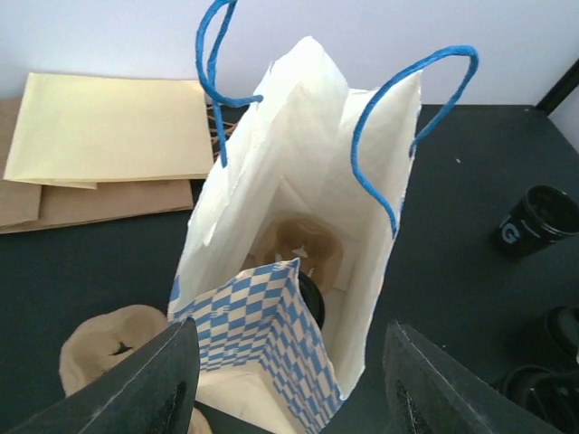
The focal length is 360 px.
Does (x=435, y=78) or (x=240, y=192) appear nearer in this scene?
(x=240, y=192)

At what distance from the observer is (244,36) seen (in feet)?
1.885

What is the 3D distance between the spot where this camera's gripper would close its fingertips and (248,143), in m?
0.199

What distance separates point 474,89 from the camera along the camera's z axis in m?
0.775

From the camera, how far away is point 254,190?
36.6 centimetres

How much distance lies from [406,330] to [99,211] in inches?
19.45

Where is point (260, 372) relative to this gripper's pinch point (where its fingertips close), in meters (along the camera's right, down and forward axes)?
(-0.030, 0.112, 0.241)

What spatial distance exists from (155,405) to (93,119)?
0.571 meters

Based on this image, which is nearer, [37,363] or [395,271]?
[37,363]

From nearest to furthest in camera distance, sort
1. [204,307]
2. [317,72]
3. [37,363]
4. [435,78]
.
[204,307] < [317,72] < [37,363] < [435,78]

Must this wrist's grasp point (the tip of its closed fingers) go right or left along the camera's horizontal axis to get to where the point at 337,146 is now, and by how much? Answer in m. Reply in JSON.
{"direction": "right", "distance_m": 0.046}

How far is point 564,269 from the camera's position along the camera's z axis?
56.7 cm

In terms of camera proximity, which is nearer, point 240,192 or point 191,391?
point 191,391

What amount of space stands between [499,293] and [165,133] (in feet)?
1.850

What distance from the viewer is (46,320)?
405 mm

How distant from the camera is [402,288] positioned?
1.646ft

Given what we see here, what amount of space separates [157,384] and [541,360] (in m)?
0.547

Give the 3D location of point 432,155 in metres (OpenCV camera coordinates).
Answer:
(0.268, -0.120, 0.667)

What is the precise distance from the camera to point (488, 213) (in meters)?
0.608

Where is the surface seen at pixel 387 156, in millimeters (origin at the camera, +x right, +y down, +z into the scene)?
(97, -63, 355)

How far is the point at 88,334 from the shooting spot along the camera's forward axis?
1.182ft

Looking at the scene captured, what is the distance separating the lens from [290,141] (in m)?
0.394

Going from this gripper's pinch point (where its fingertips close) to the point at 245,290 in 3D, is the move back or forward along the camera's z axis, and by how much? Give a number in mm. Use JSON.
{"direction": "forward", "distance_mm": 107}

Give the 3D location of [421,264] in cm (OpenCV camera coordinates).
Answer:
(19.5, 6.7, 52.9)

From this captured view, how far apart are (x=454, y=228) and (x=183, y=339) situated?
57.6cm

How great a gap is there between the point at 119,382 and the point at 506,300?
581mm

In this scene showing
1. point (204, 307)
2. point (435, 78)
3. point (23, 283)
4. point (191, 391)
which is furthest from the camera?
point (435, 78)
